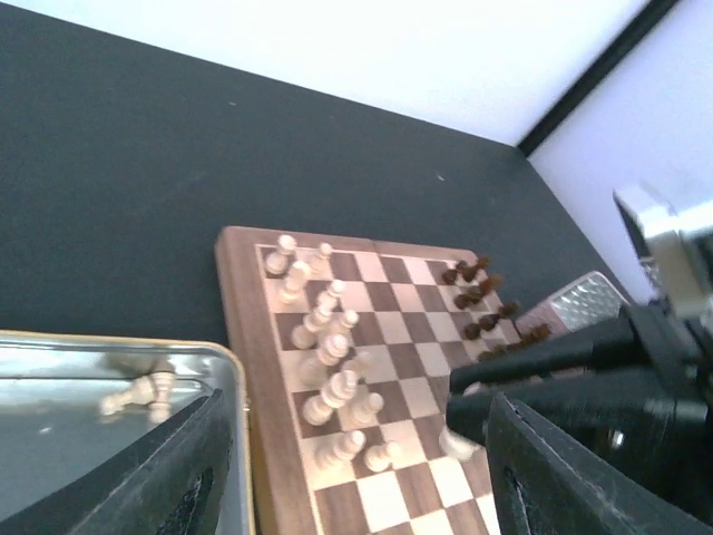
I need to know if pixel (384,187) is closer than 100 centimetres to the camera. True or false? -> true
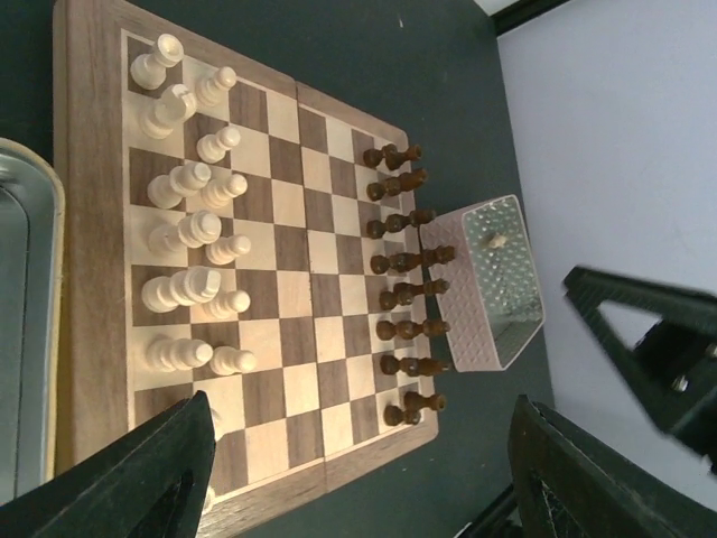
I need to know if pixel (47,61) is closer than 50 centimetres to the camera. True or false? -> true
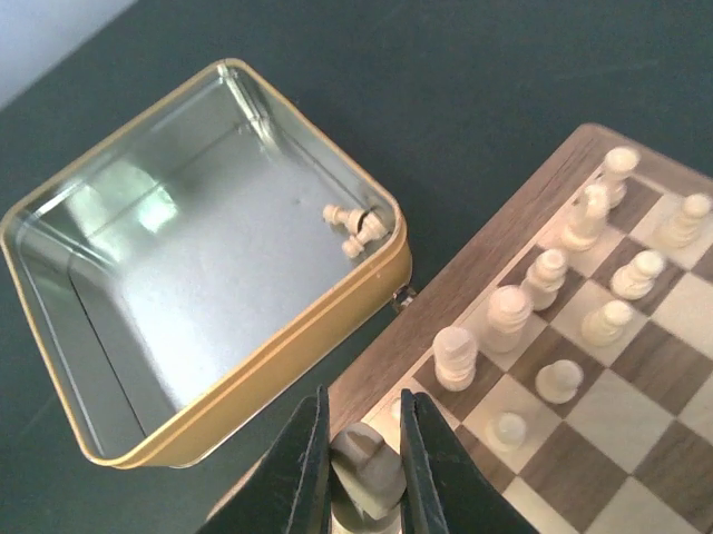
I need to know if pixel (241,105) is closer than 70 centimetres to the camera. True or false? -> true
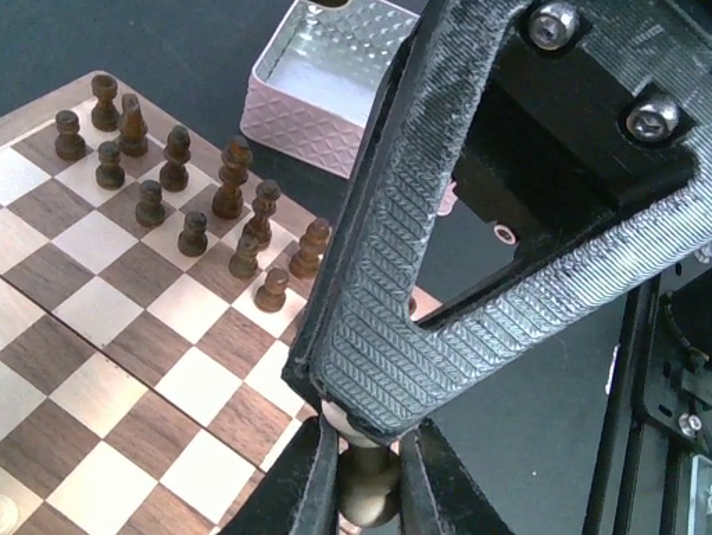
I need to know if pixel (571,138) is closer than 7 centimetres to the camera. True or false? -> false
